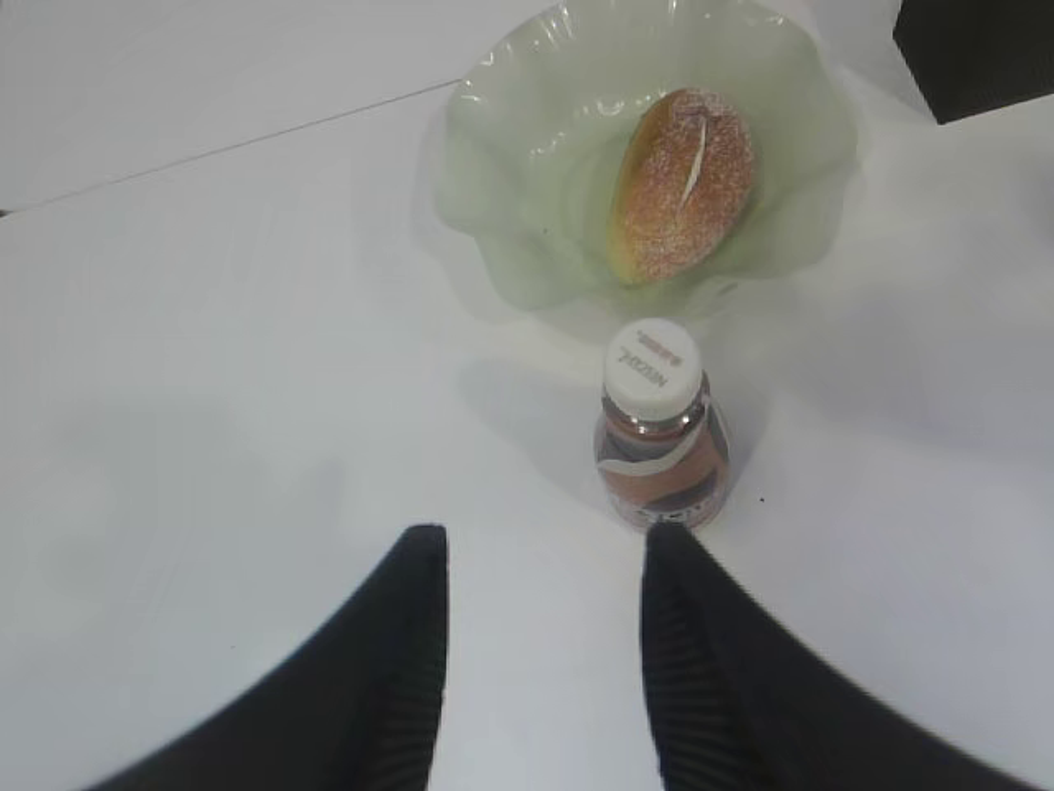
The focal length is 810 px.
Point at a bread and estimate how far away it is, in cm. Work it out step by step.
Pixel: (685, 177)
Endpoints: (660, 279), (707, 92)
Apparent size = sqrt((707 - 660)**2 + (279 - 92)**2) = 193 px
Physical size ~ 10.1 cm
Depth = focal length * physical size / apparent size = 810 * 10.1 / 193 = 42.4 cm
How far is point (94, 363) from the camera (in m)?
0.50
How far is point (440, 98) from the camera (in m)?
0.53
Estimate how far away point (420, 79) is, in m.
0.54
